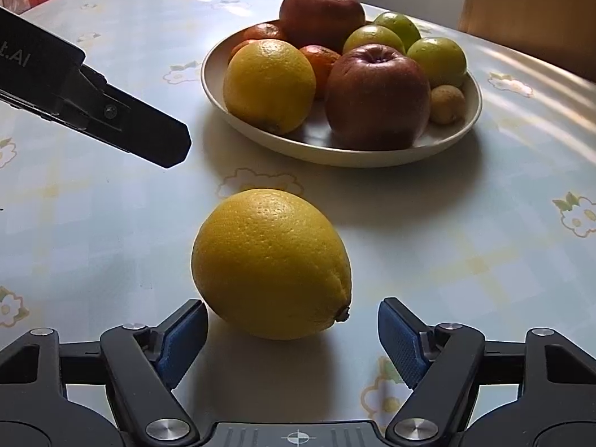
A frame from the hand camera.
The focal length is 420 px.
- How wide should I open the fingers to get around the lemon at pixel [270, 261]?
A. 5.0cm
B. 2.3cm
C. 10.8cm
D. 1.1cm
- A. 5.0cm
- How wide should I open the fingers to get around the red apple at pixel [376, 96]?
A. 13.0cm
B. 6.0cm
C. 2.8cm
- B. 6.0cm
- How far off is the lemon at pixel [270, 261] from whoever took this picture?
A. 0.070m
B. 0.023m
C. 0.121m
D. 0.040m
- C. 0.121m
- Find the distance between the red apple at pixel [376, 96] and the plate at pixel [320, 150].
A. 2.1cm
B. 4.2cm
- B. 4.2cm
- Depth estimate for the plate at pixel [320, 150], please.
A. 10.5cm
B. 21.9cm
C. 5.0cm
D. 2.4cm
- B. 21.9cm
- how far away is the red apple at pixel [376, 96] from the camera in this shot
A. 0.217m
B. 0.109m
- A. 0.217m
